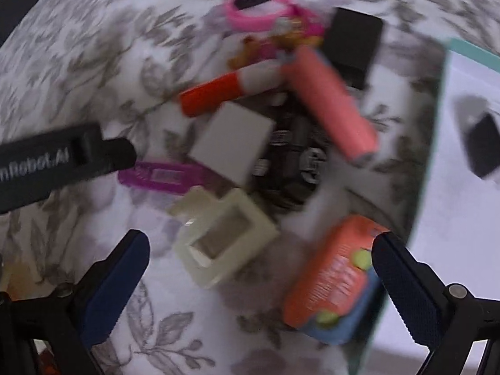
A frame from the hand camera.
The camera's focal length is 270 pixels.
### What's the 3D distance the orange toy near x=331, y=284 to the pink wristband near x=256, y=14?
(A) 0.225 m
(B) 0.452 m
A

### What is the distance between the camera and the white watch near x=489, y=144?
(A) 0.072 m
(B) 0.122 m
B

### What is the longest dimension of the salmon case near x=331, y=102?
(A) 0.066 m
(B) 0.134 m
A

### Which is closest to the camera between the salmon case near x=331, y=102 and the purple tag near x=165, y=179?
(A) the salmon case
(B) the purple tag
A

